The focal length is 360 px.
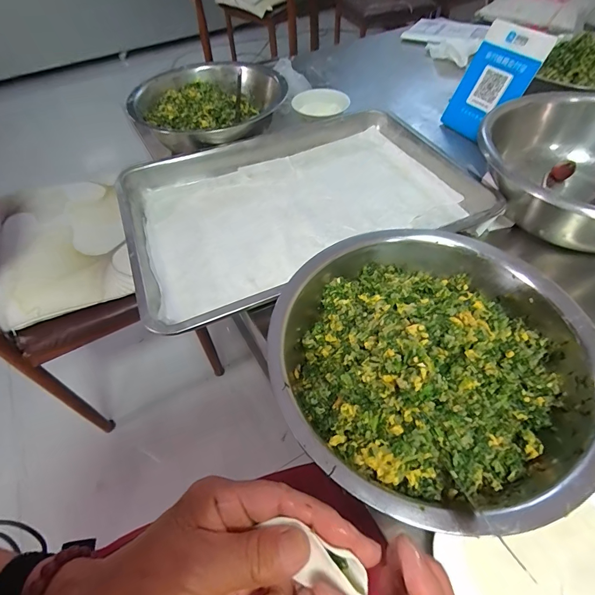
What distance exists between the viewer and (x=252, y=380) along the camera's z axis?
3.482 ft

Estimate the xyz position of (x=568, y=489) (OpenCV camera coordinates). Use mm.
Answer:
(186, 132, 243)

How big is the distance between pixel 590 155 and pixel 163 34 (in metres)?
2.500

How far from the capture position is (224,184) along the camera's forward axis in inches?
23.44

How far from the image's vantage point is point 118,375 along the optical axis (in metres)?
1.145

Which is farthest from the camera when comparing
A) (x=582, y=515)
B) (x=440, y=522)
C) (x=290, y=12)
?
(x=290, y=12)

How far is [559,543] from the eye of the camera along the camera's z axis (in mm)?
281

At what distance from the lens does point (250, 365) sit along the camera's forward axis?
3.494ft

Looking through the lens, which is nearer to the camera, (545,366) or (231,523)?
(231,523)

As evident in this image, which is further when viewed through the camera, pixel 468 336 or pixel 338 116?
pixel 338 116

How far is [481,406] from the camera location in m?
0.298

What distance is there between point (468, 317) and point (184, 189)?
0.479m

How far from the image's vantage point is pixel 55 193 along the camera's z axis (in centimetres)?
70.8

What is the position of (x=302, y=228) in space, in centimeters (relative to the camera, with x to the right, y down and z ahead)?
(0.8, -10.2, 52.6)

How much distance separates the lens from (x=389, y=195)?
55.2 cm

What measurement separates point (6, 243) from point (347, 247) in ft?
2.156

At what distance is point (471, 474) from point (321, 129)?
0.595 m

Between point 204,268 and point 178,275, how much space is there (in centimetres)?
3.5

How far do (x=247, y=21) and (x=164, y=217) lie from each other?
1.977 meters

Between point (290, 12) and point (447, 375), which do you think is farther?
point (290, 12)

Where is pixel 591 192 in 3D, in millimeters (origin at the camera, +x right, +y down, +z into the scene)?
(464, -165, 561)

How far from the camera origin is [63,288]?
2.088 feet

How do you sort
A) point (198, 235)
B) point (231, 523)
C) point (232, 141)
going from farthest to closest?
point (232, 141) > point (198, 235) > point (231, 523)
